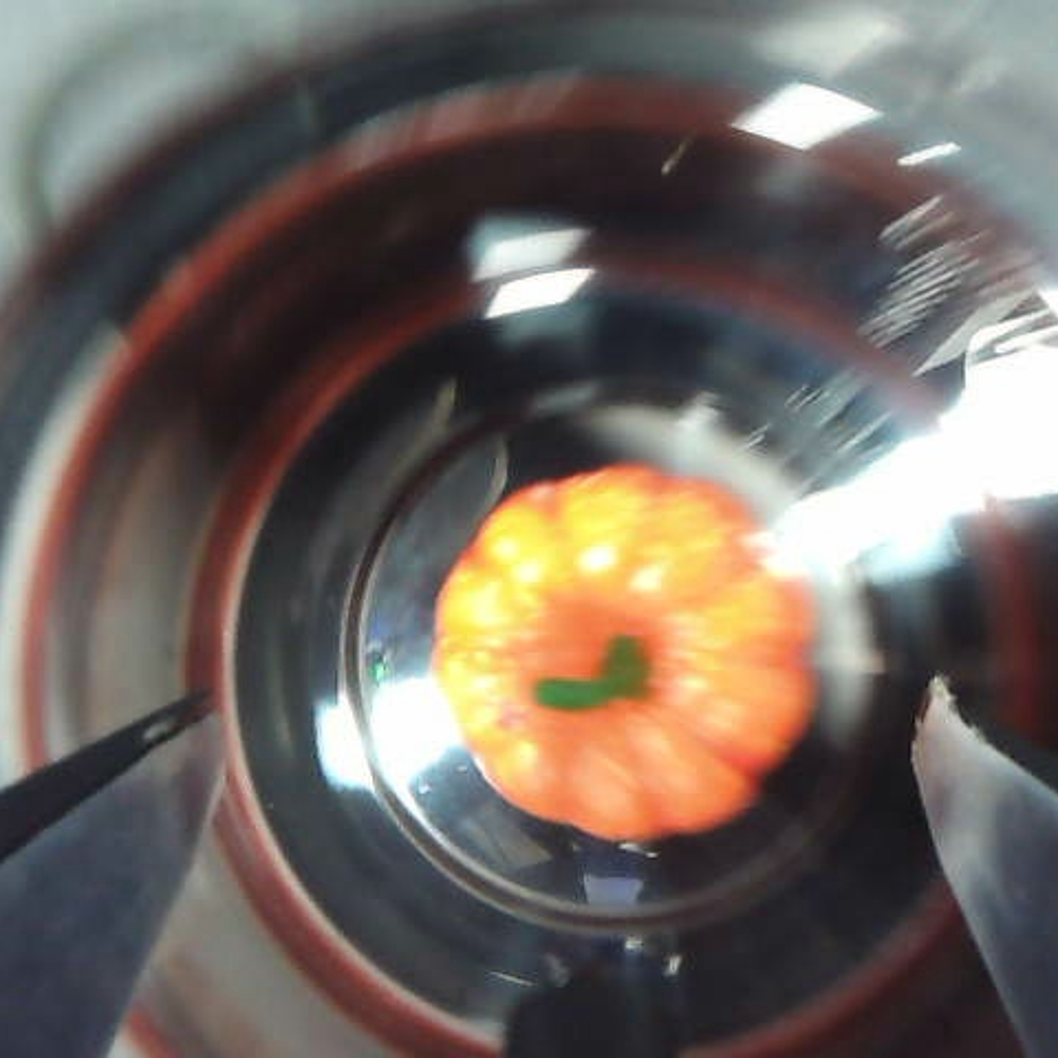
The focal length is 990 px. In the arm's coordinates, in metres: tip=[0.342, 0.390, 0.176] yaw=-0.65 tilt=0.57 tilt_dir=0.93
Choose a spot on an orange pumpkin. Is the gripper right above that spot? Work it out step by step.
Orange pumpkin: pixel (622, 653)
Where the gripper would land: (572, 720)
Offset right in the image ≈ 0.010 m
Offset up in the image ≈ 0.012 m
Image right, in the arm's axes = (cos(yaw), sin(yaw)) = (cos(-0.65), sin(-0.65)) = (0.796, -0.605)
Image up, in the arm's axes = (-sin(yaw), cos(yaw)) = (0.605, 0.796)
Move = offset right * image right + offset up * image up = 0.010 * (0.796, -0.605) + 0.012 * (0.605, 0.796) = (0.015, 0.004) m
Target = tip + move = (0.342, 0.390) + (0.015, 0.004) = (0.357, 0.394) m
Distance to move = sqrt(0.015^2 + 0.004^2) = 0.016 m
Lined up (within 0.02 m)? 0.016 < 0.02, so yes
